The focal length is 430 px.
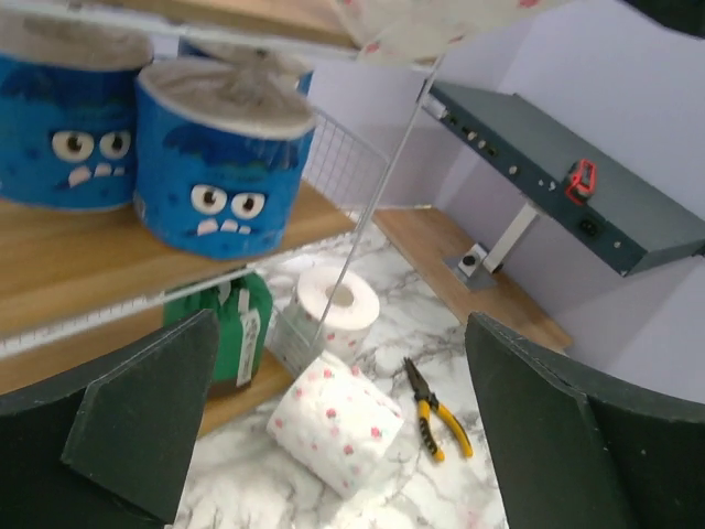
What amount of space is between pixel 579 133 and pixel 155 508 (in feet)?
3.002

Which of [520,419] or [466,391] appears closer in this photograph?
[520,419]

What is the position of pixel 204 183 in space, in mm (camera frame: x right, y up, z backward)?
(-93, 53, -264)

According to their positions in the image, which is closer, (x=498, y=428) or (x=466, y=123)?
(x=498, y=428)

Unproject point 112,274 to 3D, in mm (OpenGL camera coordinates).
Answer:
(-148, -3, -262)

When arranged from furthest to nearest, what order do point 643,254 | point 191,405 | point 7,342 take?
1. point 643,254
2. point 7,342
3. point 191,405

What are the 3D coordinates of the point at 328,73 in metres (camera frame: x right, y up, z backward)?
(-0.044, 0.328, -0.718)

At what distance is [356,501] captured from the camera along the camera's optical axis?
47.1 cm

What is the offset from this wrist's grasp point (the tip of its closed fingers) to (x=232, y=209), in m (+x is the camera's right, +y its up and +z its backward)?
(-0.073, 0.058, -0.131)

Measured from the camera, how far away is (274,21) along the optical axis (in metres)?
0.205

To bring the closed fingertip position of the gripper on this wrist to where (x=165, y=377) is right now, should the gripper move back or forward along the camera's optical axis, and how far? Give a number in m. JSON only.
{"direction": "back", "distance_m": 0.040}

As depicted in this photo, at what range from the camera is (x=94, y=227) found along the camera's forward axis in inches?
11.21

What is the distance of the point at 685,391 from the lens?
72.7cm

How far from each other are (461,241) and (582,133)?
0.324 metres

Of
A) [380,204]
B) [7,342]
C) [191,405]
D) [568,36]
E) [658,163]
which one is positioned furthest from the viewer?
[380,204]

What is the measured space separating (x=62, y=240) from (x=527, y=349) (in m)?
0.281

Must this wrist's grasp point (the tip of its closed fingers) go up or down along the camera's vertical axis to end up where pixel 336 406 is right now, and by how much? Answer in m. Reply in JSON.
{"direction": "down", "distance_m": 0.119}

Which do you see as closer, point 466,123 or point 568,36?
point 466,123

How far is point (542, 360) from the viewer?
0.315 feet

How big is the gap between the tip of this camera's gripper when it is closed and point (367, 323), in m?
0.375

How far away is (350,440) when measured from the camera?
1.384 ft

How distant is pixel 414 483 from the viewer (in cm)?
51.3

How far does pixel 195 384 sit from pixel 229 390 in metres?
0.382

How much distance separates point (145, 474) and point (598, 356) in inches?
35.19

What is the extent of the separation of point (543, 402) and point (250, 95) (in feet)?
0.841

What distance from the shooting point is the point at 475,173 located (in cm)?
99.9

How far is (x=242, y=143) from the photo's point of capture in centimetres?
25.2
